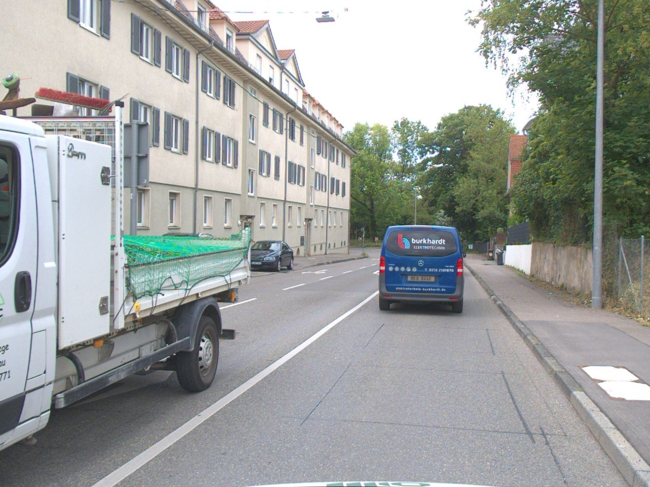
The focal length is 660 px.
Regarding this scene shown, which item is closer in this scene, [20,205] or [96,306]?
[20,205]

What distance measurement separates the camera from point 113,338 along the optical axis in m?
5.41

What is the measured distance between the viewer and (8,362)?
3.57m

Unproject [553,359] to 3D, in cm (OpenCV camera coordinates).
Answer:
(284, 138, 810)

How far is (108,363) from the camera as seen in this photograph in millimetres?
5380

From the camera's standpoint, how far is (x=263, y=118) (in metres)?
39.3

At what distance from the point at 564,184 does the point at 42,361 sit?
15.8 metres

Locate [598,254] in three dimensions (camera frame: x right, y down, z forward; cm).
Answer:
(636, 24, 1508)

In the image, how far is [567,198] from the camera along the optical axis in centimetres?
2076

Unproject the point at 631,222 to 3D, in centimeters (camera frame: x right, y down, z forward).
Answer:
(823, -54, 1738)

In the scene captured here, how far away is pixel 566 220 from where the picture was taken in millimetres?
20083

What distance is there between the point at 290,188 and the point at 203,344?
4001 centimetres

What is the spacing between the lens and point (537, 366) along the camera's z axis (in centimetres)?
817

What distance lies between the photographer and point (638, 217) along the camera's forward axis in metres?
16.5

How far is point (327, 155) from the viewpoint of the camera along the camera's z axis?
6046cm

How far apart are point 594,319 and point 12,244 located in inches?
433

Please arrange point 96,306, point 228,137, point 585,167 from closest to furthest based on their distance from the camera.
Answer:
point 96,306 < point 585,167 < point 228,137

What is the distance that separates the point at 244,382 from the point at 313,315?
6213 mm

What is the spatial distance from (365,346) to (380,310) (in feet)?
16.2

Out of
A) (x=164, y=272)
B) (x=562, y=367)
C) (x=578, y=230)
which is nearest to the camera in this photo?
(x=164, y=272)

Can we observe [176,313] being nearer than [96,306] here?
No

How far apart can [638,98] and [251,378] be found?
537 inches
